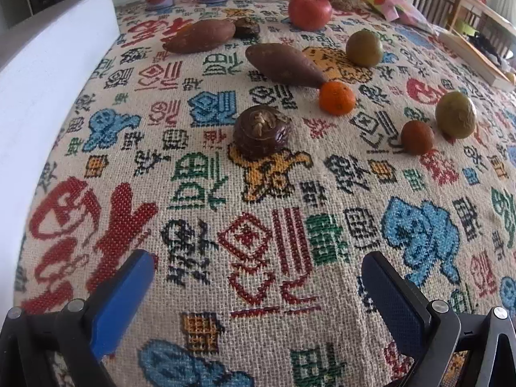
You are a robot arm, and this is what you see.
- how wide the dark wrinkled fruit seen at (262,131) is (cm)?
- approx. 4.3 cm
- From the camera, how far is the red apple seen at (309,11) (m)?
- approx. 0.299 m
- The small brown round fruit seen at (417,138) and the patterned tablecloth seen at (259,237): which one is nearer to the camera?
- the patterned tablecloth
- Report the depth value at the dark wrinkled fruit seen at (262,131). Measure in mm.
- approx. 170 mm
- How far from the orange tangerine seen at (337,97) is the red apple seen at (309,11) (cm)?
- approx. 20.2 cm
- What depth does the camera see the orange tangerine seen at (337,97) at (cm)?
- approx. 19.8 cm
